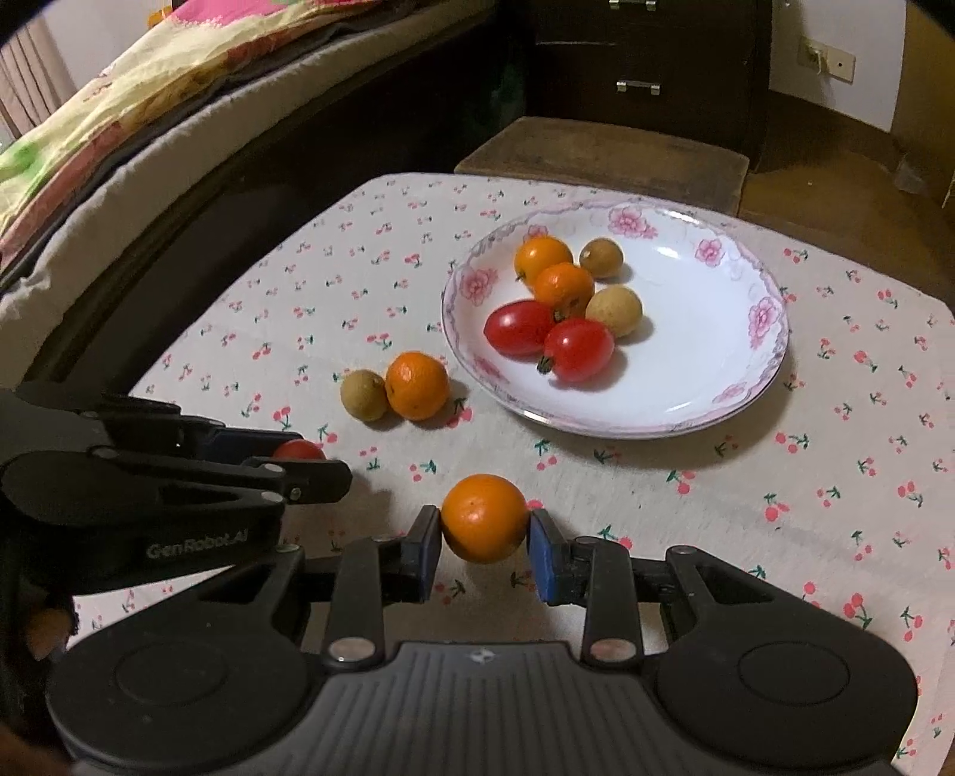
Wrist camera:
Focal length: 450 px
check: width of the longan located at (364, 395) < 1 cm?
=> no
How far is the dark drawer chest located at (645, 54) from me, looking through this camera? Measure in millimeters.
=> roughly 633 mm
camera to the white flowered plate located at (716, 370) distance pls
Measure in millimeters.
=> roughly 204 mm
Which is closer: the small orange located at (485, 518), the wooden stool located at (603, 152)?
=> the small orange
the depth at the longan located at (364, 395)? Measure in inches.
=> roughly 8.7 in
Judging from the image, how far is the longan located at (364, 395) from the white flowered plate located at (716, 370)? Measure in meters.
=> roughly 0.180 m
